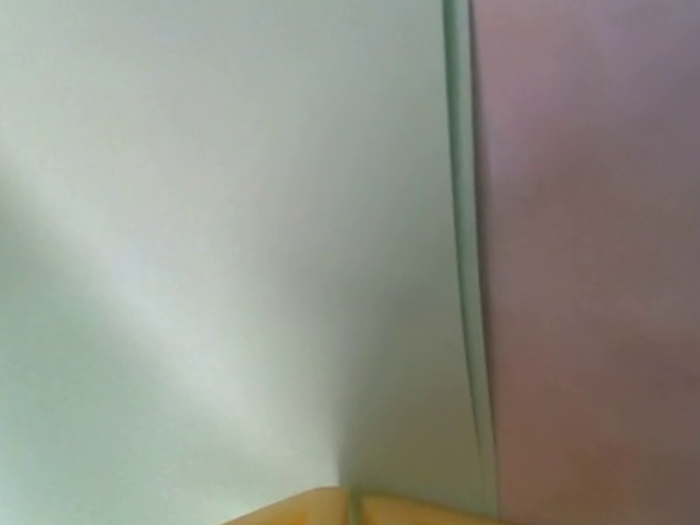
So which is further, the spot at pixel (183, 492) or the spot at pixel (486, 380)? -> The spot at pixel (183, 492).
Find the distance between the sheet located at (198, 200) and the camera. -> 84 millimeters.
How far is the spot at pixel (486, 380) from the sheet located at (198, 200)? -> 38 millimeters.
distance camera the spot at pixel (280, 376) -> 88 millimeters.
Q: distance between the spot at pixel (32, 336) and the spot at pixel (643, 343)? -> 94 millimeters.
